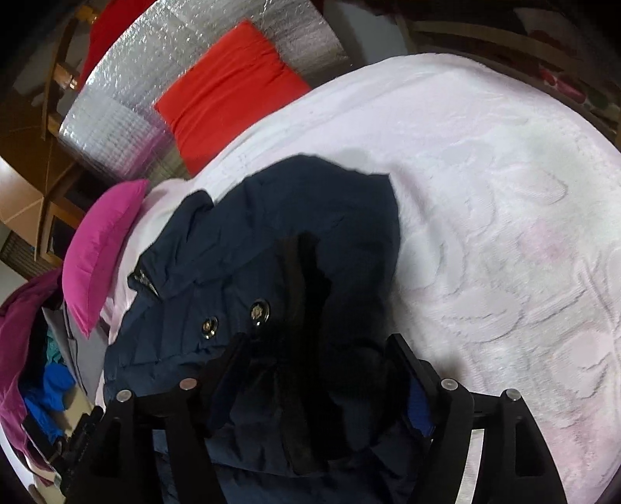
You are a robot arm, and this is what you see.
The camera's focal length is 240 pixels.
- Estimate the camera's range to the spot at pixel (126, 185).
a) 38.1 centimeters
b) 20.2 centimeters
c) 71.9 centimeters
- a)
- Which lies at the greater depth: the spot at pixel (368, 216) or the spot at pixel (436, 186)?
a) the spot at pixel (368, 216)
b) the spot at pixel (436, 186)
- b)
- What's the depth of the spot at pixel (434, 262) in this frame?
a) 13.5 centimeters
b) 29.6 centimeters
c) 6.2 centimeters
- a)
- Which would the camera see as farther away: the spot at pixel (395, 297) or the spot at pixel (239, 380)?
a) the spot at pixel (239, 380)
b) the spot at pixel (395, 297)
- b)
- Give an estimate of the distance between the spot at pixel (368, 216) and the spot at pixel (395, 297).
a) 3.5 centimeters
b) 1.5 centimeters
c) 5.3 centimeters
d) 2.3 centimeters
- c)
